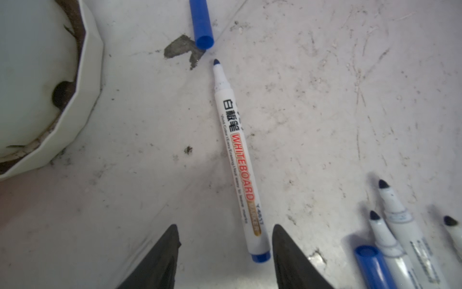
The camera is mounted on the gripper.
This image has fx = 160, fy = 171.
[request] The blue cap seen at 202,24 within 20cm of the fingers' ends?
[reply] Yes
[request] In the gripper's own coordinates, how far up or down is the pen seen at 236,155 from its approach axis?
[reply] Up: 3.4cm
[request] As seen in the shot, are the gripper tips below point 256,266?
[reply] No
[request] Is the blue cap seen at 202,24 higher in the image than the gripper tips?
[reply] Yes
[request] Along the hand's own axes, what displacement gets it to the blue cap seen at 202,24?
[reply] Left: 1.8cm, up: 10.5cm, forward: 7.6cm
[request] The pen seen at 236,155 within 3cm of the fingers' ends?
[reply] No
